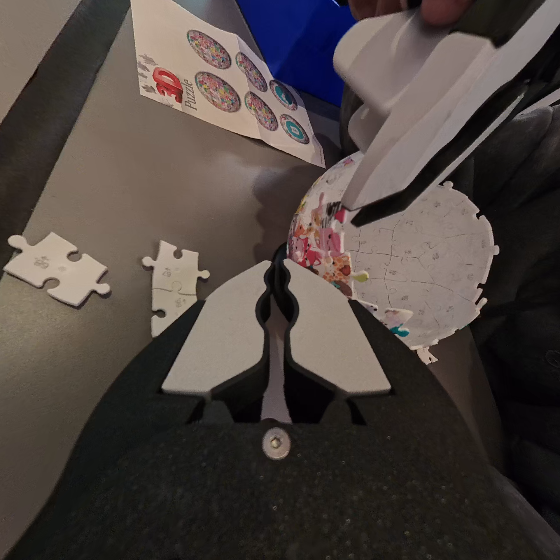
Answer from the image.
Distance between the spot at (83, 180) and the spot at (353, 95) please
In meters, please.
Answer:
approx 0.281 meters
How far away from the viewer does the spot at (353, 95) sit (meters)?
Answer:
The spot at (353, 95) sits about 0.267 meters away.
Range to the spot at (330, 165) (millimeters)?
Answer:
About 317 millimeters from the camera.
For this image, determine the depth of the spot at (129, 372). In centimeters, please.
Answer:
It's about 6.7 centimeters away.
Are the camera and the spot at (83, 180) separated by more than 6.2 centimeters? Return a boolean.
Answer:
true
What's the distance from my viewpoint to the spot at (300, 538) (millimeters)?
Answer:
Around 38 millimeters.
